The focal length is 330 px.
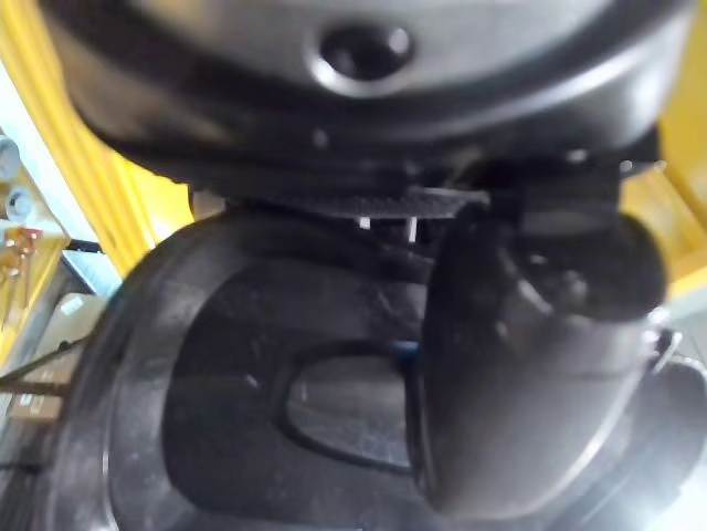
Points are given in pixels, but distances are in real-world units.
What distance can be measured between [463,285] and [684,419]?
9.2cm

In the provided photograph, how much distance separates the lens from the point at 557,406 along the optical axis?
5.7cm

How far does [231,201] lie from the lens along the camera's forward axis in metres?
0.076

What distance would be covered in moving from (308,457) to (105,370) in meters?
0.046

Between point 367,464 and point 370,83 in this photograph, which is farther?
point 367,464

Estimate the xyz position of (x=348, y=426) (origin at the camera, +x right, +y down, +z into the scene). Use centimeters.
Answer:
(-0.5, 3.3, 7.6)

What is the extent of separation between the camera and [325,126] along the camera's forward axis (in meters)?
0.053

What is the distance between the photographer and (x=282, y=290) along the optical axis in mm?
77

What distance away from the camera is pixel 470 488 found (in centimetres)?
6.7

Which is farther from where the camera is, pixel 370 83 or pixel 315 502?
pixel 315 502

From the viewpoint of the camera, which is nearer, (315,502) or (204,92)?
(204,92)

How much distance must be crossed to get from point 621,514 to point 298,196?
0.128m

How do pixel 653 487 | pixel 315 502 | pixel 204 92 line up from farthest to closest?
pixel 653 487 → pixel 315 502 → pixel 204 92

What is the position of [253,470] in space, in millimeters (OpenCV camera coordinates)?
(-25, 41, 72)

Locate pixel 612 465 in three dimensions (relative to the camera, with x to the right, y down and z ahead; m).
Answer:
(0.069, 0.051, 0.092)

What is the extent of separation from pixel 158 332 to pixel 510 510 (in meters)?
0.082

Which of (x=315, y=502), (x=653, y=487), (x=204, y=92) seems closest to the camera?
(x=204, y=92)

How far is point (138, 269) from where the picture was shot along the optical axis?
7.1cm

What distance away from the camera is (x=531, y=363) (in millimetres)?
53

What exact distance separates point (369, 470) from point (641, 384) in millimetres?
76

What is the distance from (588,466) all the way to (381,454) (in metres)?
0.057

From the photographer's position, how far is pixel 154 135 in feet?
0.180

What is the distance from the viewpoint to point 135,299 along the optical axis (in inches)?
2.68
